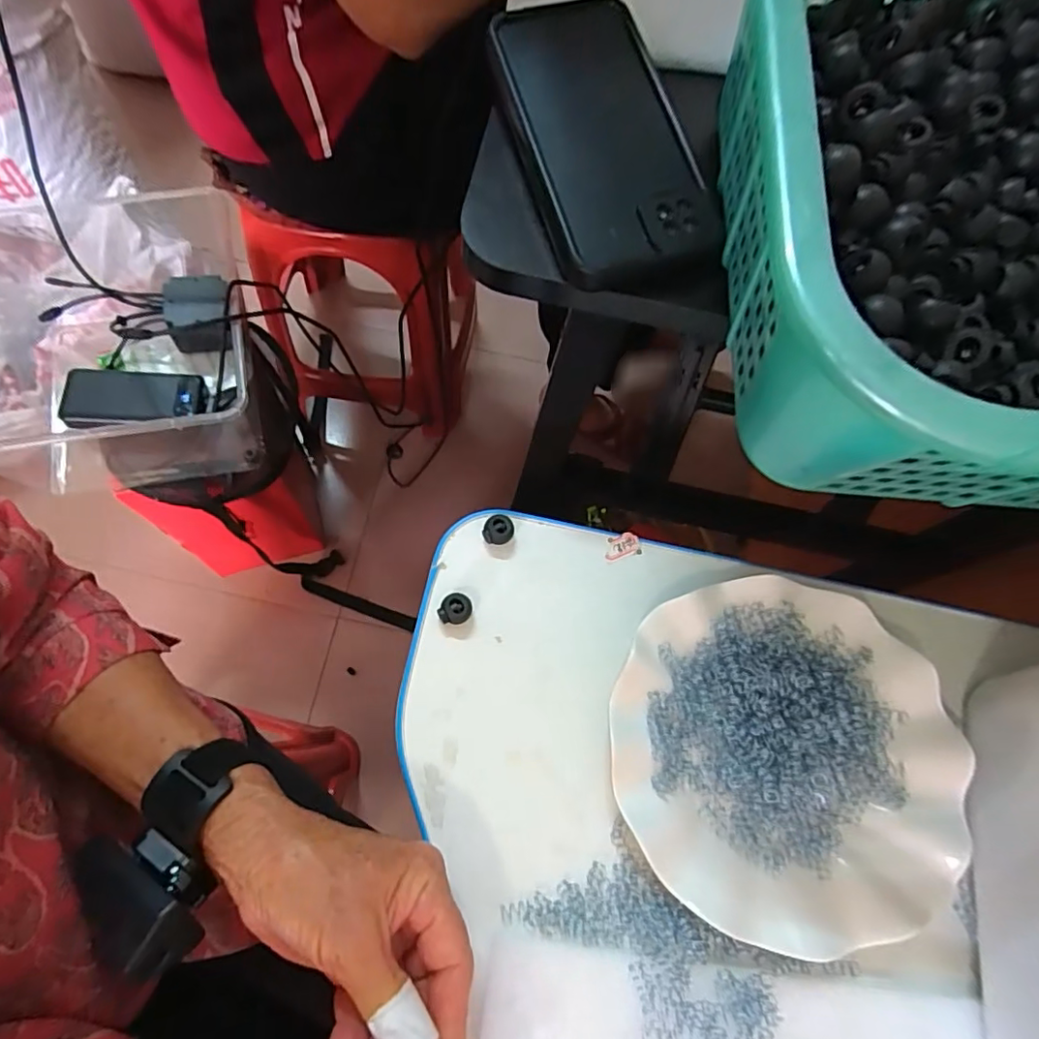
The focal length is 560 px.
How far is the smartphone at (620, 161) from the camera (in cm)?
28.6
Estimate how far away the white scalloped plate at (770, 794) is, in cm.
30.1
